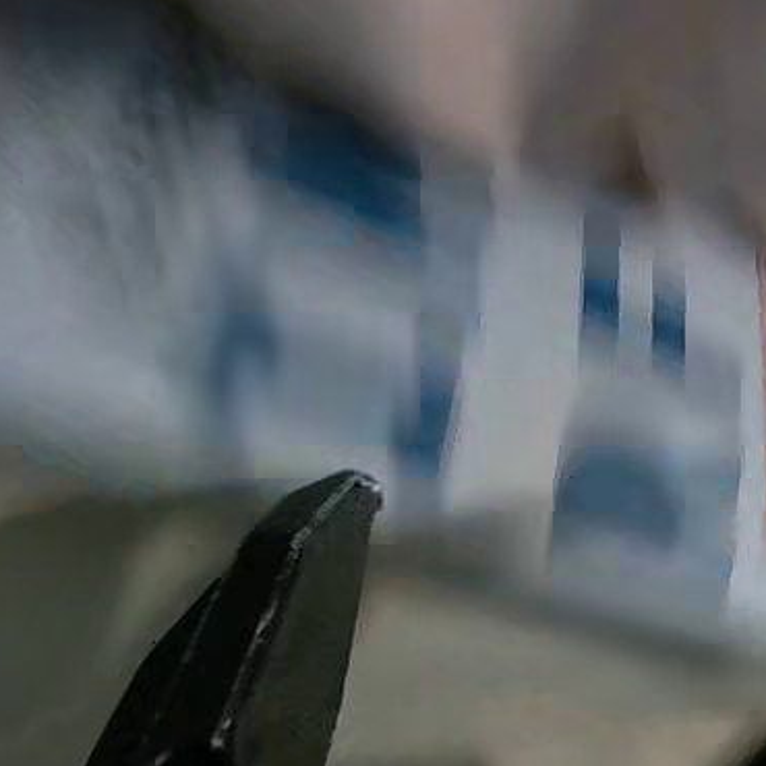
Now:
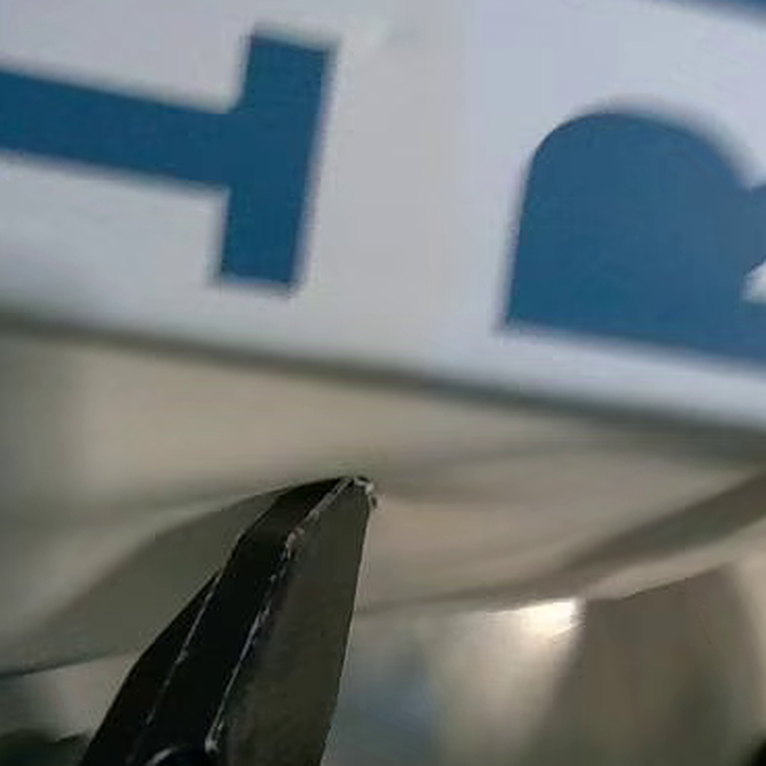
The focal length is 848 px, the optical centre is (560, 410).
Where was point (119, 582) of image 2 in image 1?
hidden
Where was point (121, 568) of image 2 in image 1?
hidden
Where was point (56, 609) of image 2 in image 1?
out of view
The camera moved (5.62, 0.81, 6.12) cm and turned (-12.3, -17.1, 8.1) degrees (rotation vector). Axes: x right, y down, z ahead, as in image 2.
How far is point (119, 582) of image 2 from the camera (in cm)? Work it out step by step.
In image 1: hidden, so can't triangulate
Depth ≈ 12.0 cm
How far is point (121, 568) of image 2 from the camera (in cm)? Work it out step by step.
In image 1: hidden, so can't triangulate
Depth ≈ 11.5 cm
